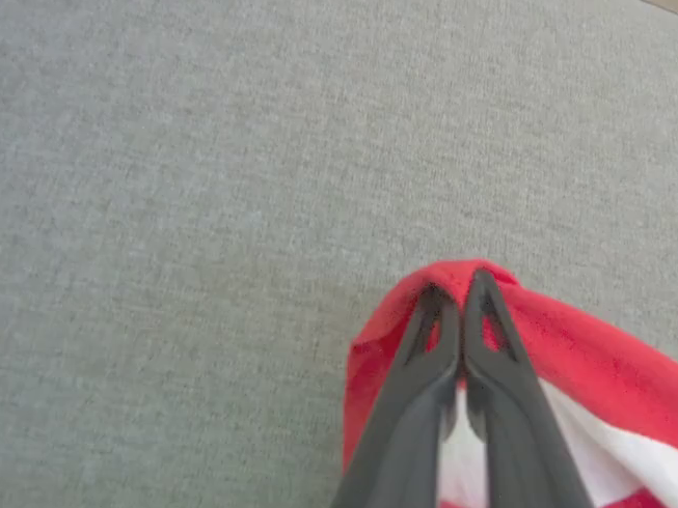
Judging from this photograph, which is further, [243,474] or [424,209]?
[424,209]

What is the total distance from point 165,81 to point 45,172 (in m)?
0.05

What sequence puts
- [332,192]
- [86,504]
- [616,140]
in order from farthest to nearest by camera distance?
[616,140] > [332,192] > [86,504]

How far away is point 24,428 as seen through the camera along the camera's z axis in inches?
6.31

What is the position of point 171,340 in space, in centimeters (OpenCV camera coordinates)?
(-5.0, 2.6, 16.8)

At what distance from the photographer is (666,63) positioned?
226 millimetres

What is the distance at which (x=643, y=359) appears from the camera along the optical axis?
15.1cm

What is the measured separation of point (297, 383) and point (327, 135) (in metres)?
0.09

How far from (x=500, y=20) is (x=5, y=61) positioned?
190 millimetres

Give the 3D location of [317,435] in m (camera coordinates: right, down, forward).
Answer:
(-0.006, 0.056, 0.163)

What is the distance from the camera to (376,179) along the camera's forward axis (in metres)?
0.19

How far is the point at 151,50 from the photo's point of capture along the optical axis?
200 millimetres

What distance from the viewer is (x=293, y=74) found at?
20.2 centimetres

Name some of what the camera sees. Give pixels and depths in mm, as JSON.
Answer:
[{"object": "red fabric", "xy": [661, 435], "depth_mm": 146}]

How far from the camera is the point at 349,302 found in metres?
0.17

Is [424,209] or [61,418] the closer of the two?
[61,418]

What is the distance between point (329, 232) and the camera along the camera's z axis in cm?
18.2

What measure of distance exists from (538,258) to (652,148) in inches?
3.30
